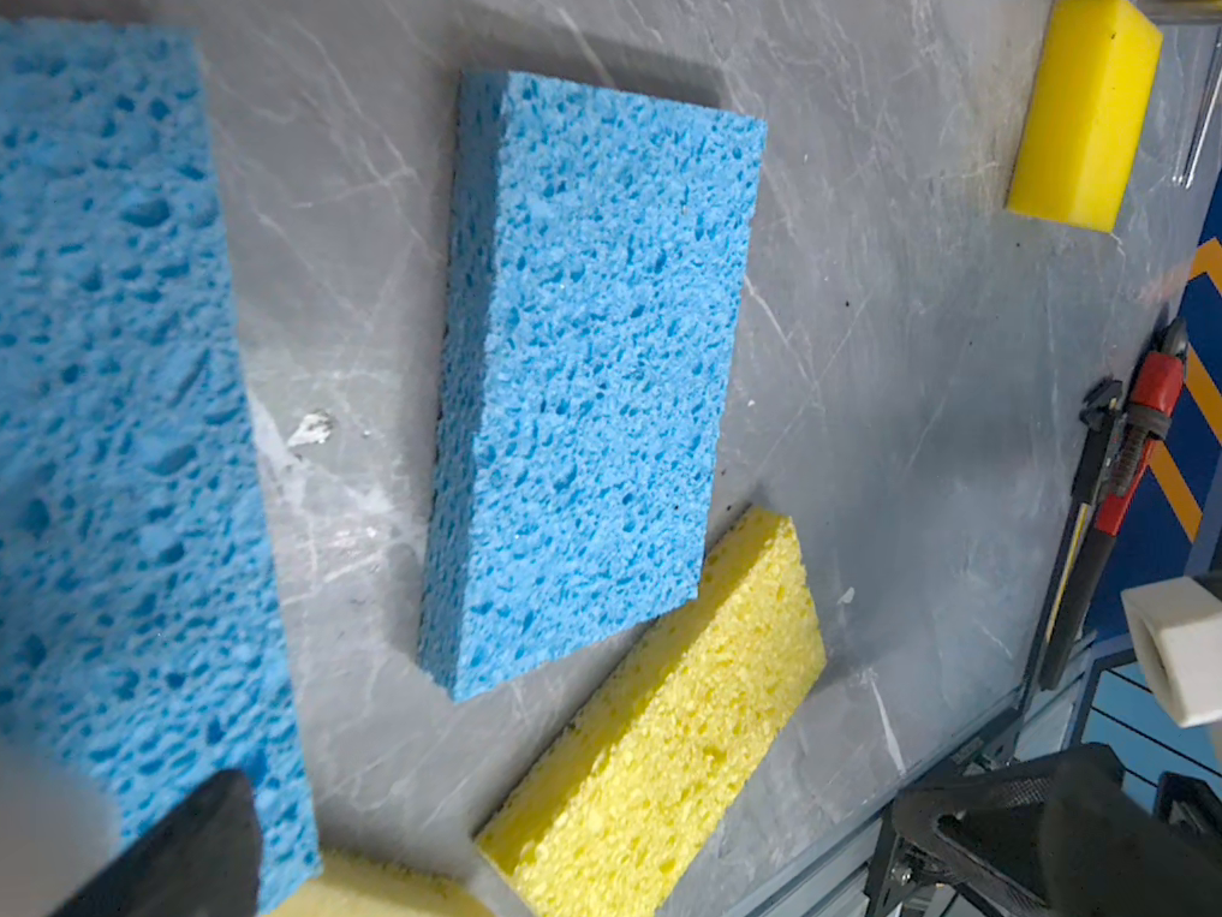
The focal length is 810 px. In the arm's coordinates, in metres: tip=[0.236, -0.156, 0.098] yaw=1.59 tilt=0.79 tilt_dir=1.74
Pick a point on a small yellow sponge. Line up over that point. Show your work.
Small yellow sponge: at (607, 820)
Where the gripper would land: (311, 519)
Error right in the picture ≈ 0.059 m
Error up in the picture ≈ -0.106 m
Picture right, in the arm's axes = (cos(yaw), sin(yaw)) = (cos(1.59), sin(1.59)) = (-0.019, 1.000)
Picture up, in the arm's axes = (-sin(yaw), cos(yaw)) = (-1.000, -0.019)
Move = error right * picture right + error up * picture up = 0.059 * (-0.019, 1.000) + (-0.106) * (-1.000, -0.019) = (0.105, 0.061) m
Goal = tip + move = (0.236, -0.156) + (0.105, 0.061) = (0.341, -0.095) m
Distance to move = sqrt(0.105^2 + 0.061^2) = 0.121 m
Lined up already (within 0.02 m)? 0.121 >= 0.02, so no
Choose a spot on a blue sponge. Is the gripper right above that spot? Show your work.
Blue sponge: at (600, 183)
Where the gripper would land: (311, 519)
Error right in the picture ≈ 0.058 m
Error up in the picture ≈ 0.055 m
Picture right, in the arm's axes = (cos(yaw), sin(yaw)) = (cos(1.59), sin(1.59)) = (-0.019, 1.000)
Picture up, in the arm's axes = (-sin(yaw), cos(yaw)) = (-1.000, -0.019)
Move = error right * picture right + error up * picture up = 0.058 * (-0.019, 1.000) + 0.055 * (-1.000, -0.019) = (-0.056, 0.057) m
Goal = tip + move = (0.236, -0.156) + (-0.056, 0.057) = (0.180, -0.099) m
Distance to move = sqrt((-0.056)^2 + 0.057^2) = 0.080 m
Lined up (within 0.02 m)? 0.080 >= 0.02, so no
